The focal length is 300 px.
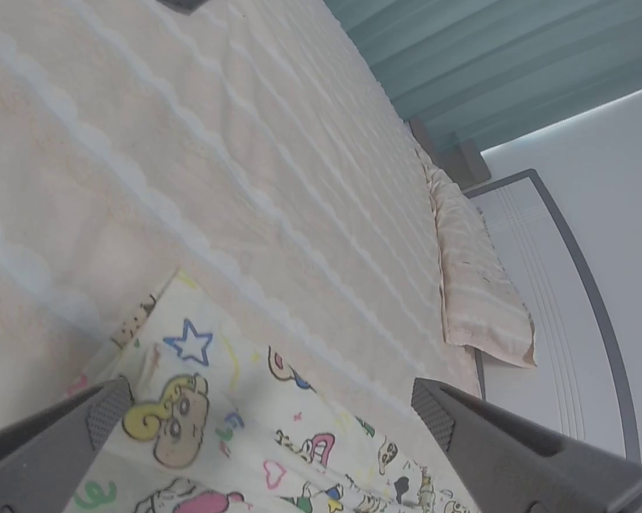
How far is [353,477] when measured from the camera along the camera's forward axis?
240 mm

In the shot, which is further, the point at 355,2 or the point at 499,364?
the point at 355,2

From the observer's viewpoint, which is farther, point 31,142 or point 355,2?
point 355,2

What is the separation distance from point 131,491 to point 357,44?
1.578m

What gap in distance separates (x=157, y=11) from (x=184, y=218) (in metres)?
0.205

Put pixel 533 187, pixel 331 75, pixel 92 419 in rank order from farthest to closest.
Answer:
pixel 533 187, pixel 331 75, pixel 92 419

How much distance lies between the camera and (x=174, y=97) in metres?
0.189

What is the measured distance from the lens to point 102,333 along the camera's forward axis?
0.387 ft

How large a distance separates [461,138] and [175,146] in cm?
176.8

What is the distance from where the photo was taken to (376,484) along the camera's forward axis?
27.1 centimetres

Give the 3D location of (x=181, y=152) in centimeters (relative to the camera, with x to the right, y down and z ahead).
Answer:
(-9.4, -7.2, 18.4)

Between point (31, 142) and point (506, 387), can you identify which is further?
point (506, 387)

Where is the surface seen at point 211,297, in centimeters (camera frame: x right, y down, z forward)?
(-6.7, 2.6, 17.8)

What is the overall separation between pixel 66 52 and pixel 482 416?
0.848 feet

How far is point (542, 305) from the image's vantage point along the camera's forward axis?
3.025 feet

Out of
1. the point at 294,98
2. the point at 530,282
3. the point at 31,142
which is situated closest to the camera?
the point at 31,142

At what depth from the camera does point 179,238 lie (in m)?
0.169

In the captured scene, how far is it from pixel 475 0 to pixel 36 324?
1.646 m

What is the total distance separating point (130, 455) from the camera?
0.098 m

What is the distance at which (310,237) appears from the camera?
0.295 meters

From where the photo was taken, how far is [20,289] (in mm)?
90

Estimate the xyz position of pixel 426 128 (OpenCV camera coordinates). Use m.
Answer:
(0.602, -0.693, 1.575)

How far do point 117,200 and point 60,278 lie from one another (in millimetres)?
54
